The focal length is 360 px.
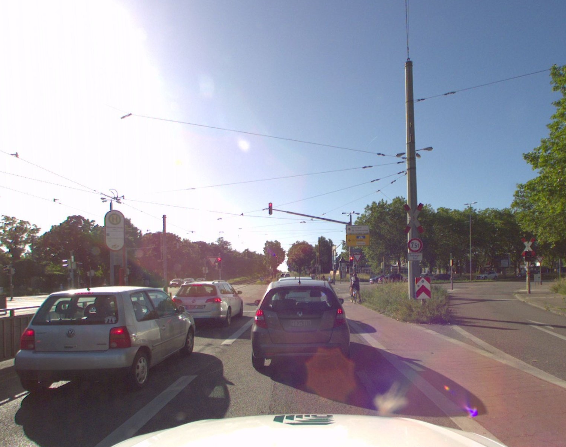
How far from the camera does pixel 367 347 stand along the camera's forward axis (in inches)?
299

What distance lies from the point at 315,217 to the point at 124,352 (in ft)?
81.9

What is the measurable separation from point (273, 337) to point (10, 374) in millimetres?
4222

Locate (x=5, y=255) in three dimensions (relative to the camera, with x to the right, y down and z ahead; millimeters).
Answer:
(-49654, 6007, 67202)

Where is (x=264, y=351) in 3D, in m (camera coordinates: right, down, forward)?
(-0.30, 2.02, 5.59)

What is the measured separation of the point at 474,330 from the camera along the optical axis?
9863 mm

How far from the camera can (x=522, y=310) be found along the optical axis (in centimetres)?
1500

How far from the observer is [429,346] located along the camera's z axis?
745cm

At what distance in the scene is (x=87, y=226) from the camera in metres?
69.6

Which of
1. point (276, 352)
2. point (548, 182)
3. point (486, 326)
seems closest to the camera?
point (276, 352)

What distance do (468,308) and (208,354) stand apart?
13.7 m

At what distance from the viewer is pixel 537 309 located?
15.2 metres

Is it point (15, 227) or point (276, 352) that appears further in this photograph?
point (15, 227)

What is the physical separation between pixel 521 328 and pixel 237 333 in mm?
8141

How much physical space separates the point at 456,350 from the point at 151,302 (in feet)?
19.7

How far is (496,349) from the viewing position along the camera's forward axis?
7.03 metres

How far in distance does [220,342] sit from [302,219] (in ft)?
55.4

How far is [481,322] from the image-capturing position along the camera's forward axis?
37.1ft

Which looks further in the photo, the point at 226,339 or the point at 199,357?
the point at 226,339

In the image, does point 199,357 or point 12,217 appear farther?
point 12,217

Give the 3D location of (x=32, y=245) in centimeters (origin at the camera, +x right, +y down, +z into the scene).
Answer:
(-4010, 372, 6034)

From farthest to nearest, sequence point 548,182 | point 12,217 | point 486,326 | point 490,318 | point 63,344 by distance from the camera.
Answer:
point 12,217
point 548,182
point 490,318
point 486,326
point 63,344

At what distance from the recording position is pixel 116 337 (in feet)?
15.8
